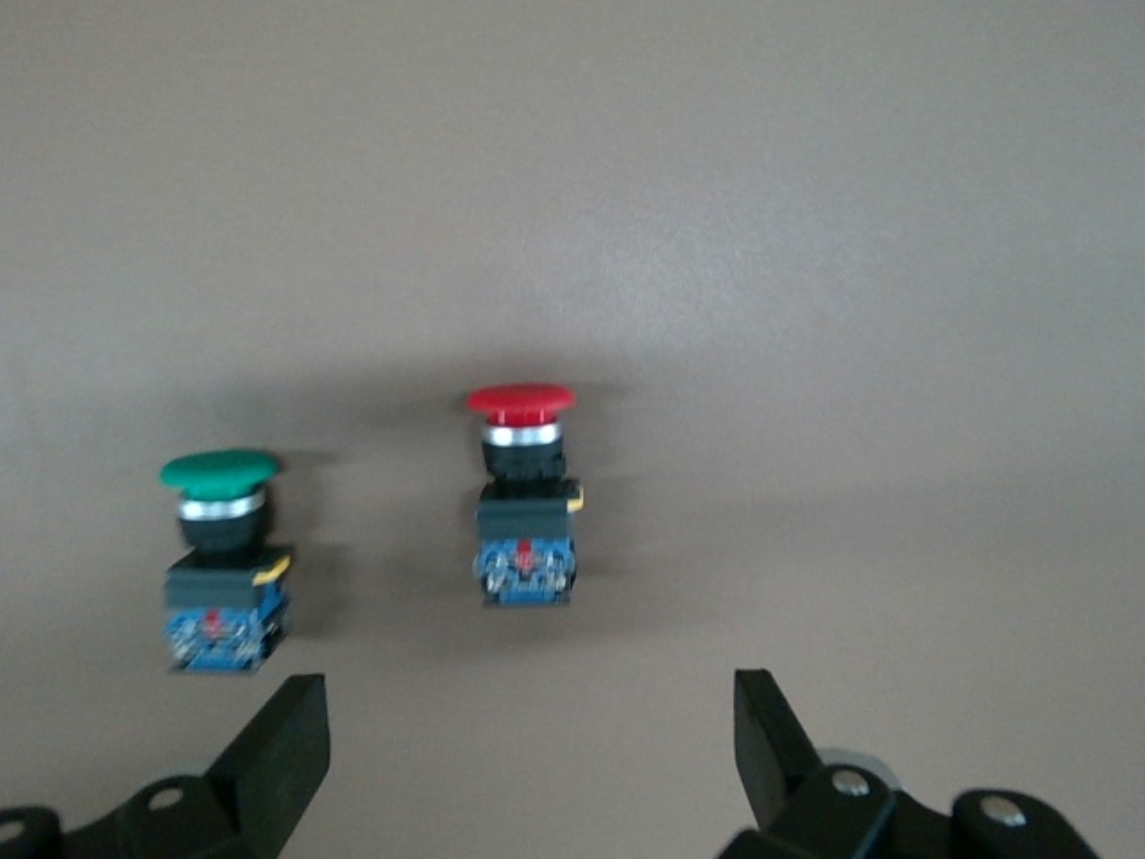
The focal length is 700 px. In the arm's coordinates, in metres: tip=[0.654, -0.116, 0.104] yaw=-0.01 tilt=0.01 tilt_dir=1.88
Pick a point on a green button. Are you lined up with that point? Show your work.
Green button: pixel (224, 557)
Going straight down, the gripper lands at: (546, 566)
Gap right in the picture ~ -0.121 m
Gap up in the picture ~ 0.004 m
Picture right, in the arm's axes = (cos(yaw), sin(yaw)) = (cos(-0.01), sin(-0.01)) = (1.000, -0.010)
Picture up, in the arm's axes = (-sin(yaw), cos(yaw)) = (0.010, 1.000)
Move = gap right * picture right + gap up * picture up = -0.121 * (1.000, -0.010) + 0.004 * (0.010, 1.000) = (-0.121, 0.005) m
New position = tip + move = (0.654, -0.116) + (-0.121, 0.005) = (0.533, -0.111) m
Length of the move = sqrt((-0.121)**2 + 0.005**2) = 0.121 m
Lined up (within 0.02 m)? 0.121 >= 0.02, so no
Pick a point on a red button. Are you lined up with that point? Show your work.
Red button: pixel (525, 509)
Going straight down, the gripper lands at: (546, 566)
Gap right in the picture ~ -0.007 m
Gap up in the picture ~ 0.022 m
Picture right, in the arm's axes = (cos(yaw), sin(yaw)) = (cos(-0.01), sin(-0.01)) = (1.000, -0.010)
Picture up, in the arm's axes = (-sin(yaw), cos(yaw)) = (0.010, 1.000)
Move = gap right * picture right + gap up * picture up = -0.007 * (1.000, -0.010) + 0.022 * (0.010, 1.000) = (-0.007, 0.022) m
New position = tip + move = (0.654, -0.116) + (-0.007, 0.022) = (0.647, -0.094) m
Length of the move = sqrt((-0.007)**2 + 0.022**2) = 0.023 m
Lined up (within 0.02 m)? 0.023 >= 0.02, so no
